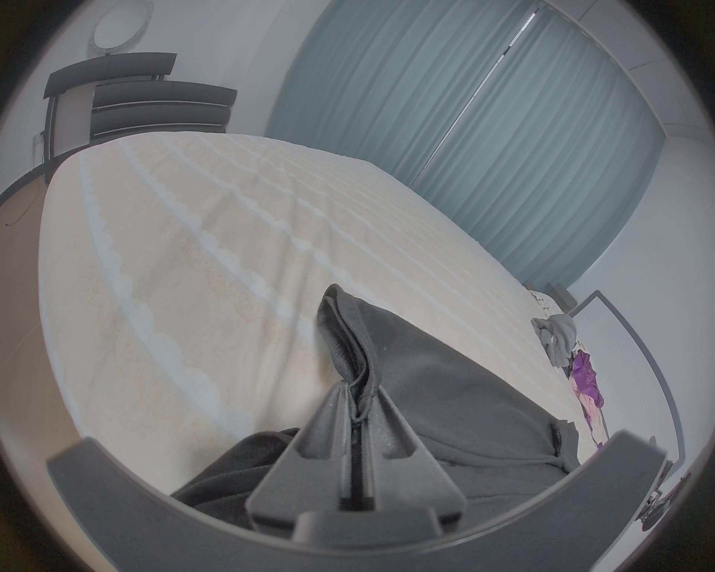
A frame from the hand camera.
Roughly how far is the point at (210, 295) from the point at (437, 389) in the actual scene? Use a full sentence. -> The actual distance between the point at (210, 295) and the point at (437, 389) is close to 180mm.
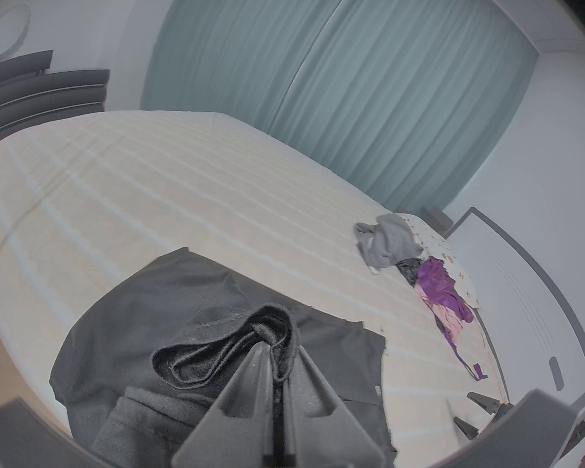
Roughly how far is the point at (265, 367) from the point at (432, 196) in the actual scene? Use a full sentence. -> The actual distance between the point at (265, 367) and the point at (432, 196) is close to 1919mm.
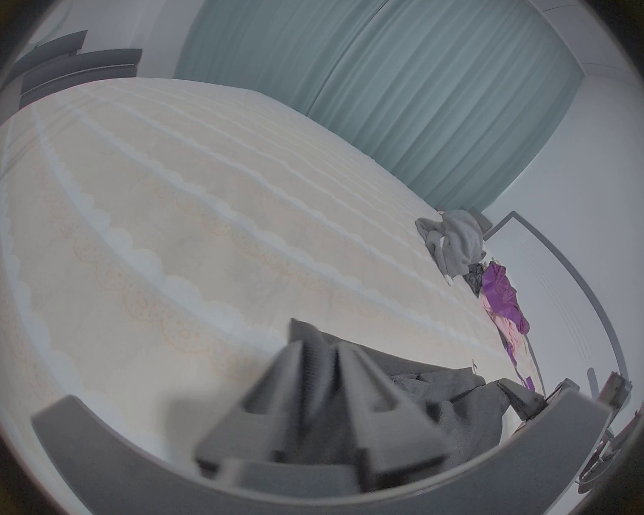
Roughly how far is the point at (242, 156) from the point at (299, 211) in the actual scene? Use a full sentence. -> The actual distance between the point at (242, 156) and the point at (299, 211) is close to 120mm.
